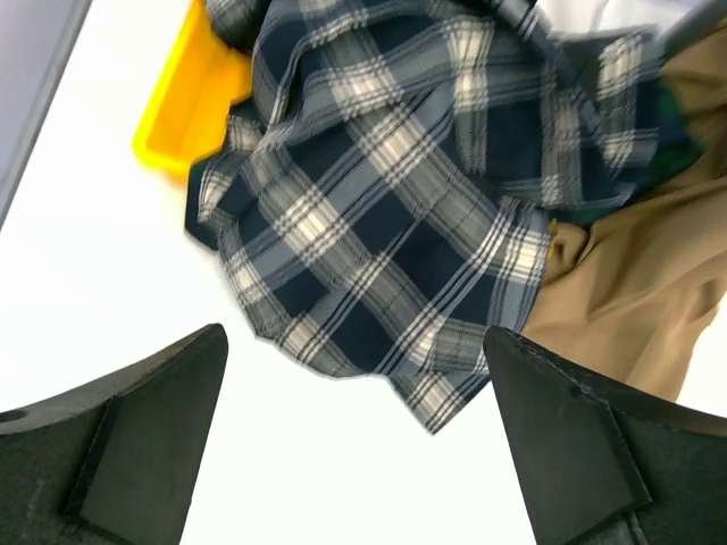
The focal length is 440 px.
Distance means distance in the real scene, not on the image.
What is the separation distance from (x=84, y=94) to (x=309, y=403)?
14.53 inches

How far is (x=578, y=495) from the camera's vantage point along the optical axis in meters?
0.087

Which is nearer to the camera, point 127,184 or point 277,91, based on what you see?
point 277,91

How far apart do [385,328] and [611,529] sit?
0.886 feet

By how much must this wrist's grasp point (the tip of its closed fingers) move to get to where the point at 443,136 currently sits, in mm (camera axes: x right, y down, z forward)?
(54, -111, 142)

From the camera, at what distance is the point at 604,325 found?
1.409ft

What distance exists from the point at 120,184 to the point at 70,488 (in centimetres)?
40.4

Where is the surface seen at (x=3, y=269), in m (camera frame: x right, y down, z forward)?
(-0.308, -0.006, 0.373)

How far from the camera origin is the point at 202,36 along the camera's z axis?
1.364ft

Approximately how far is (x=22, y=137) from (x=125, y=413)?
467mm

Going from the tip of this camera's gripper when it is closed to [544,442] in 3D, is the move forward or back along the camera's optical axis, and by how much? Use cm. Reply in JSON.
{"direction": "back", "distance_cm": 4.7}

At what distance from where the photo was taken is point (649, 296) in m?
0.414

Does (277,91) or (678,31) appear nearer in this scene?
(277,91)

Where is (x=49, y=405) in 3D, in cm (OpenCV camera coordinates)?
(-5.8, 2.4, 8.0)

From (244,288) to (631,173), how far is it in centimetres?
32.4

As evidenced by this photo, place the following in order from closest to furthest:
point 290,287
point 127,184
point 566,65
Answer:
point 566,65
point 290,287
point 127,184

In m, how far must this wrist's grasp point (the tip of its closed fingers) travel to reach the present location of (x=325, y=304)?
0.204

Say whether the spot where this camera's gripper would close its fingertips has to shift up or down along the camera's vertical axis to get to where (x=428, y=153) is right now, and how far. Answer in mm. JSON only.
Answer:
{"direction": "up", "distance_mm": 101}

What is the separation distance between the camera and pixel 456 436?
0.399 meters

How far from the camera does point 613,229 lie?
0.419 m

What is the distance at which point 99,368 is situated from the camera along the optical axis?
1.197 feet

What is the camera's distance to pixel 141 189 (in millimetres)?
412

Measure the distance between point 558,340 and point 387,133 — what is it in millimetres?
270

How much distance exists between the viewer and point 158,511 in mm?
98

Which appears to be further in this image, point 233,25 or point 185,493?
point 233,25

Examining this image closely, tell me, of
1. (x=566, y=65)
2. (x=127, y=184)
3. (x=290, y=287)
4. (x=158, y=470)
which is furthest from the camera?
(x=127, y=184)

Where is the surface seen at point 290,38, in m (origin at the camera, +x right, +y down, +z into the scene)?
(-0.052, -0.167, 0.307)
